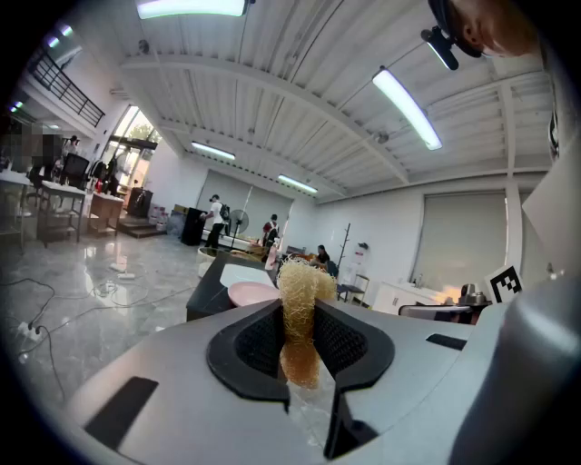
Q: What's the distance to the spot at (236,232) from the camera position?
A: About 4.37 meters
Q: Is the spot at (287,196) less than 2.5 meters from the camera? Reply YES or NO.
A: NO
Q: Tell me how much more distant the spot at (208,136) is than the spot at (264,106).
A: About 0.83 meters
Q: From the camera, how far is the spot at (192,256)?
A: About 2.69 meters
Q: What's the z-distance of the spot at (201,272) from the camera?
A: About 1.91 meters
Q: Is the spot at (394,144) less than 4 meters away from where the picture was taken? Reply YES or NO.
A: YES
